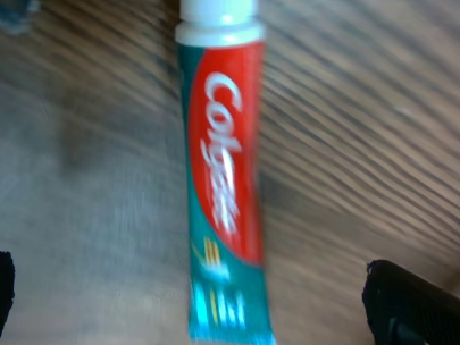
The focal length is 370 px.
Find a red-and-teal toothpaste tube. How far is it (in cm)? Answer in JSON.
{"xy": [220, 32], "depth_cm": 8.2}
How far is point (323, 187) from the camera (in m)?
0.127
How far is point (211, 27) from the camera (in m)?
0.082
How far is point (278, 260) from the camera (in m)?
0.140
